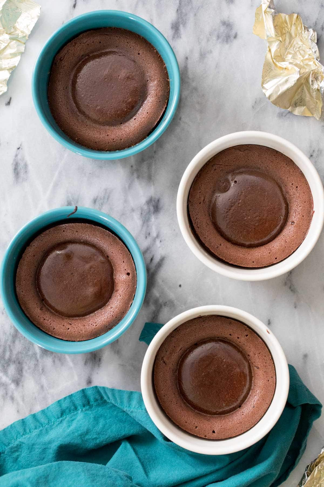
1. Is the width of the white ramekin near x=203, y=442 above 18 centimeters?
no
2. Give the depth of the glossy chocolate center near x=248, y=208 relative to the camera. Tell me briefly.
About 43.8 centimeters from the camera.
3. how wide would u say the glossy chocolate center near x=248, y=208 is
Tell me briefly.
Just about 4.8 centimeters.
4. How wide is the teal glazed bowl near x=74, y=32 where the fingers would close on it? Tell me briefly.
9.2 centimeters
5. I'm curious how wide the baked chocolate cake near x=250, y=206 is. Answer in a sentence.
I'd put it at 7.7 centimeters.
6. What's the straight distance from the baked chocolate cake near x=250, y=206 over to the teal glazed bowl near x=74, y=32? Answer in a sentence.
They're about 15.7 centimeters apart.
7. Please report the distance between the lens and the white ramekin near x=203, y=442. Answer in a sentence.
The depth is 42.1 centimeters.
